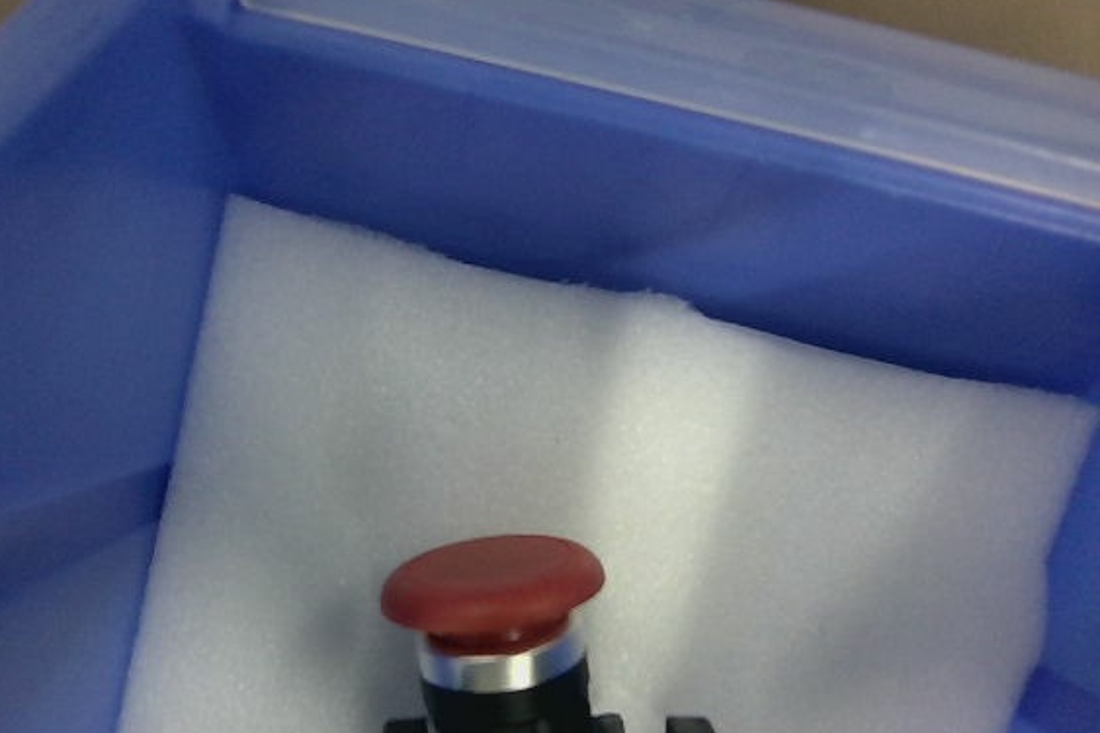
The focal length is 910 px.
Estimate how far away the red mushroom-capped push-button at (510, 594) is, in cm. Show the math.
True span: about 3.7 cm
Edges: (381, 604), (601, 587)
Span in pixels = sqrt((601 - 381)^2 + (604 - 587)^2) = 221 px
Depth = focal length * true span / span in pixels = 910 * 3.7 / 221 = 15.2 cm
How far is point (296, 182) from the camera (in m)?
0.165
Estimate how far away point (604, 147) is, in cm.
14.1
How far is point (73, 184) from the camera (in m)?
0.117
